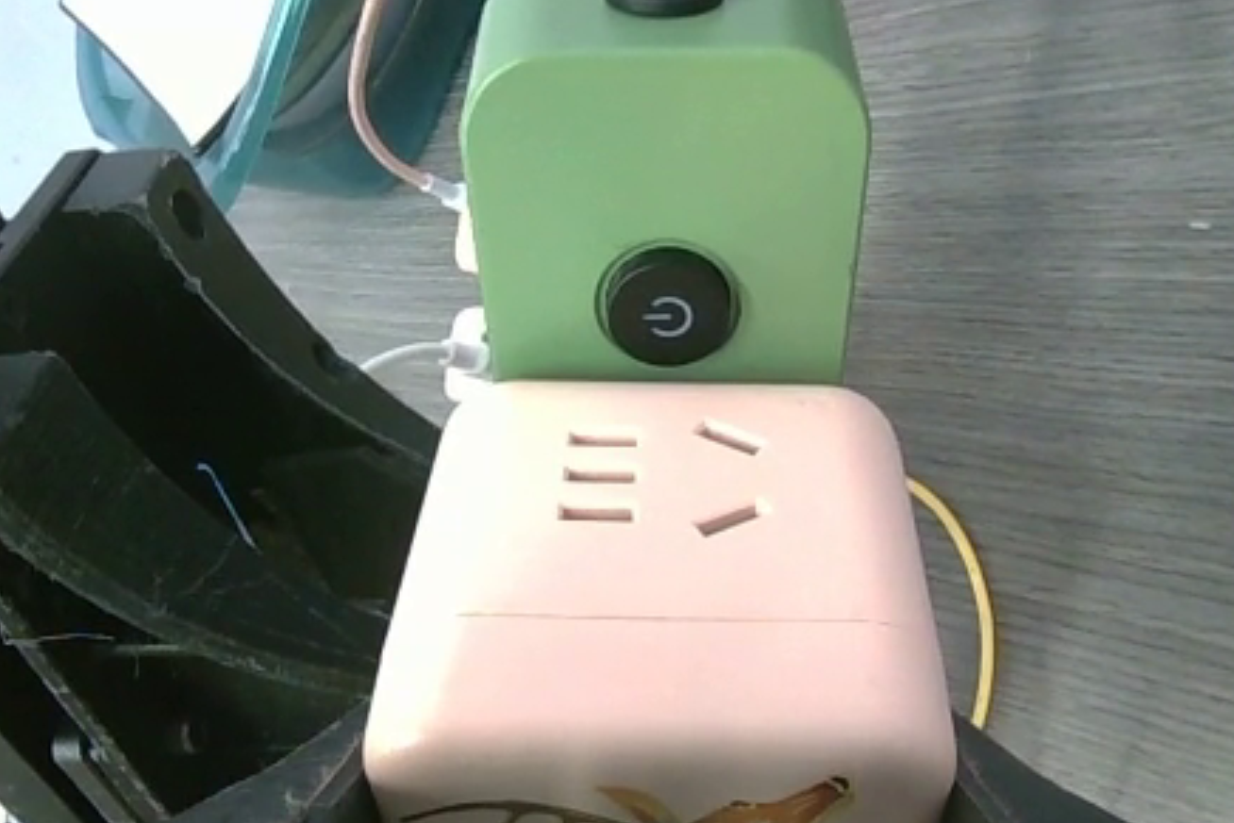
Operator: Width of the green socket strip please. Measure in mm. A rough figure will do. Write numbers in words.
Robot: forty-four millimetres
Operator: Of the two, the plug near <660, 731> and the green socket strip, which is closest to the camera?
Robot: the plug
